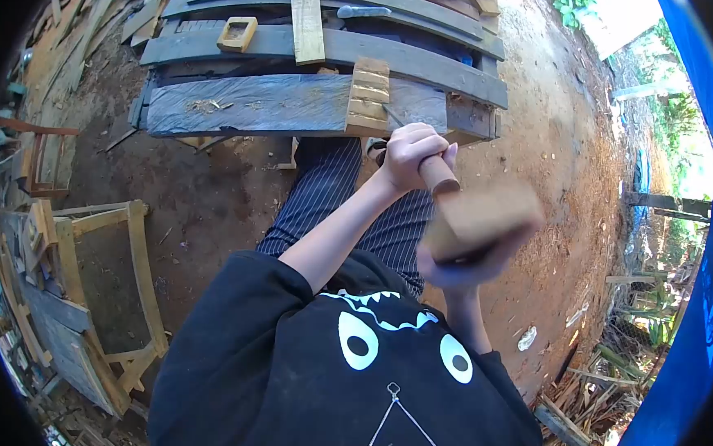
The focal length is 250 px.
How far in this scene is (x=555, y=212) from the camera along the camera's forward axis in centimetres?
145.8

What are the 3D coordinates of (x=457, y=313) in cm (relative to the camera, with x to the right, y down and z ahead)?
(12.8, 11.5, 28.7)

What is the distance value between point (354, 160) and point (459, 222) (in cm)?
39.9

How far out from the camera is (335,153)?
1.639 feet

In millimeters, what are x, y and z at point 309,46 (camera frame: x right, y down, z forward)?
(-93, -342, 394)

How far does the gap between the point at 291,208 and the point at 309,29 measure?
0.37 metres

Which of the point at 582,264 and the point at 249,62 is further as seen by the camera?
the point at 582,264

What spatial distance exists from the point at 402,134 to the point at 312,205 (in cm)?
26.4

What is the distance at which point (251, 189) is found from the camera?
1.06 meters

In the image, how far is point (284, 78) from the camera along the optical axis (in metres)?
0.42

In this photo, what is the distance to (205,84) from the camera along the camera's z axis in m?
0.40

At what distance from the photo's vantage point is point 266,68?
0.47m

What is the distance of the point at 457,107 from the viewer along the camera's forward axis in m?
0.55

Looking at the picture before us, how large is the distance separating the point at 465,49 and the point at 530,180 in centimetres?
120.7

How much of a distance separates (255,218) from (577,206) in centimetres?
240.5

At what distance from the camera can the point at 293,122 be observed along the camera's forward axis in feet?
1.44

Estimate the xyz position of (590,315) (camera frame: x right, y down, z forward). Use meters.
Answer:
(2.774, 1.122, 1.847)

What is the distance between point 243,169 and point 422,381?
1.10 metres

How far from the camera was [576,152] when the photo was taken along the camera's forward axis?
1459mm
